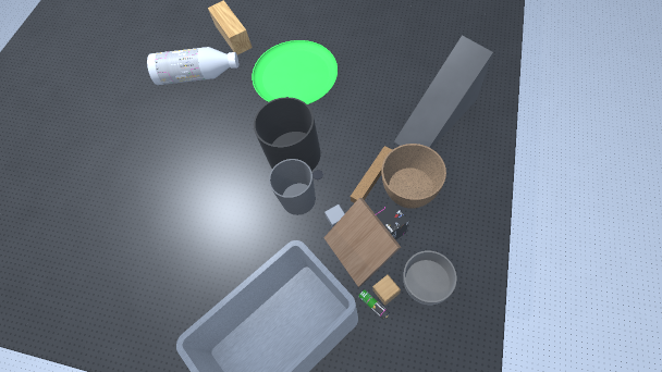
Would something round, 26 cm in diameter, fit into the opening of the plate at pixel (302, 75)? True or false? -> false
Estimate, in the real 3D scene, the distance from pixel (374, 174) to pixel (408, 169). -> 7 cm
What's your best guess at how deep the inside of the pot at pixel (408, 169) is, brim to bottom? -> 6 cm
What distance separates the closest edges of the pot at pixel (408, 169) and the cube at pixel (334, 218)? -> 8 cm
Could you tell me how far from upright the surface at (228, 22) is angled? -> 89°
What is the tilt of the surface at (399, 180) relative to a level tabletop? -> 1°
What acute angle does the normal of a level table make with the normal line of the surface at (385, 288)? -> 1°
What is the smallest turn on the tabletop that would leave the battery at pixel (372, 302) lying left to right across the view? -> 44°
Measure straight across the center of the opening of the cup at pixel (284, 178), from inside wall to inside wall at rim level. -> 6 cm
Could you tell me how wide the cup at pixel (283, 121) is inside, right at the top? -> 9 cm
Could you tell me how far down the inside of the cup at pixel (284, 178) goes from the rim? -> 7 cm
